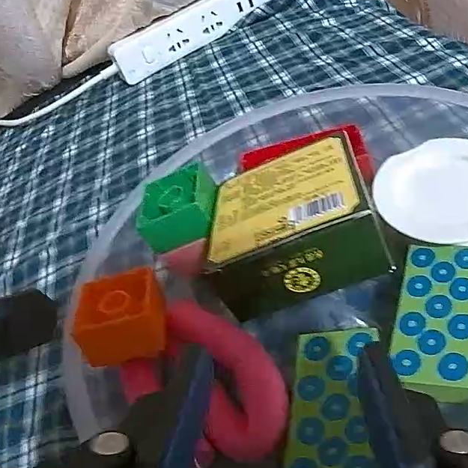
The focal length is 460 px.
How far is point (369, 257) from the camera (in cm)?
16.3
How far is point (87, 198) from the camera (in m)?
0.30
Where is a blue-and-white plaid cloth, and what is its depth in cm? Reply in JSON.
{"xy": [37, 210], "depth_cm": 32.0}
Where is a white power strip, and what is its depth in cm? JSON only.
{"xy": [199, 24], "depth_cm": 44.1}
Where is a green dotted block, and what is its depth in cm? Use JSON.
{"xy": [328, 453], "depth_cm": 13.1}
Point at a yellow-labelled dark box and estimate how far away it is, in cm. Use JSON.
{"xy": [294, 233], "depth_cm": 15.8}
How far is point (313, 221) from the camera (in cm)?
15.8
